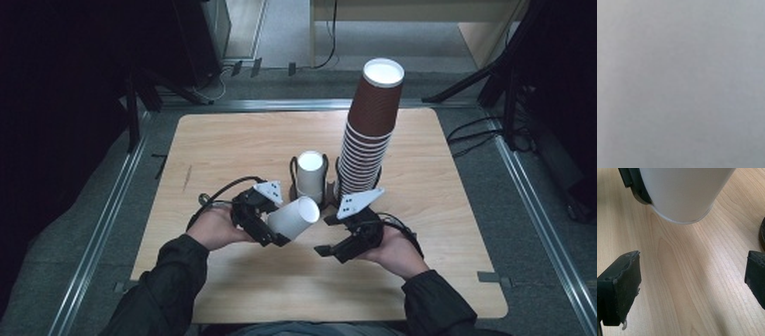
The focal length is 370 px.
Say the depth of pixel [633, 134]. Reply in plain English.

The camera is separated from pixel [633, 134] by 0.056 meters.

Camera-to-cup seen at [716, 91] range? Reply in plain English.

From the viewpoint of this photo, the cup seen at [716, 91] is 0.052 meters away.

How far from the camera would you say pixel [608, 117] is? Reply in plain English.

The estimated depth of pixel [608, 117] from the camera is 0.058 meters.

